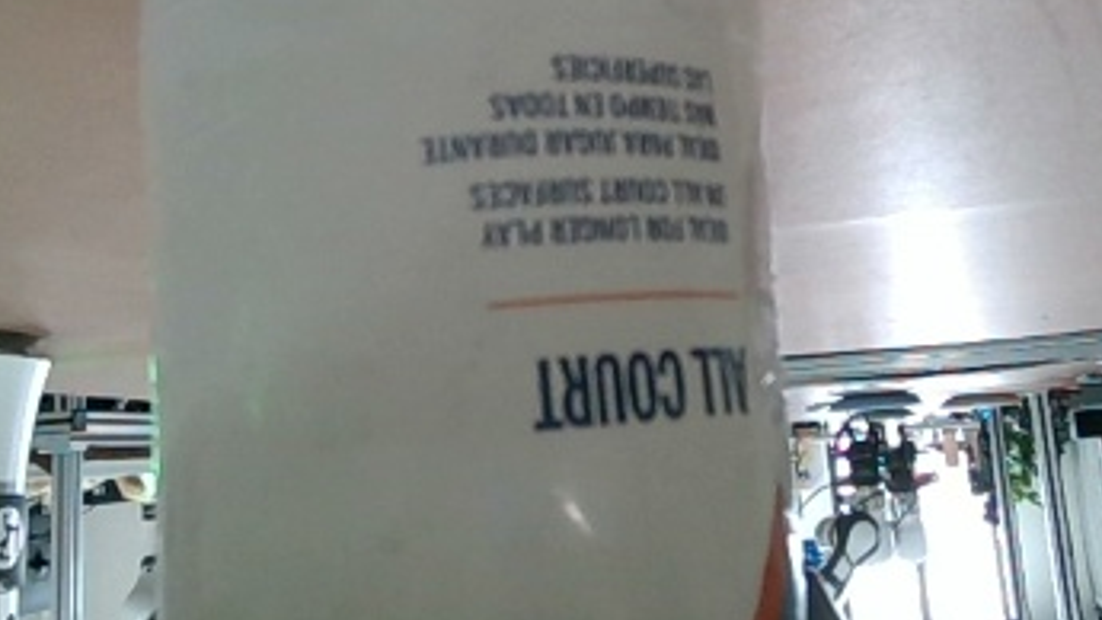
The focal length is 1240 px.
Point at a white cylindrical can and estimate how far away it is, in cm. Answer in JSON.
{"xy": [471, 404], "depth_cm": 10.7}
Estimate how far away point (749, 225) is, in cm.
12.8
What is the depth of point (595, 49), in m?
0.115
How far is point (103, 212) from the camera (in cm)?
45.1
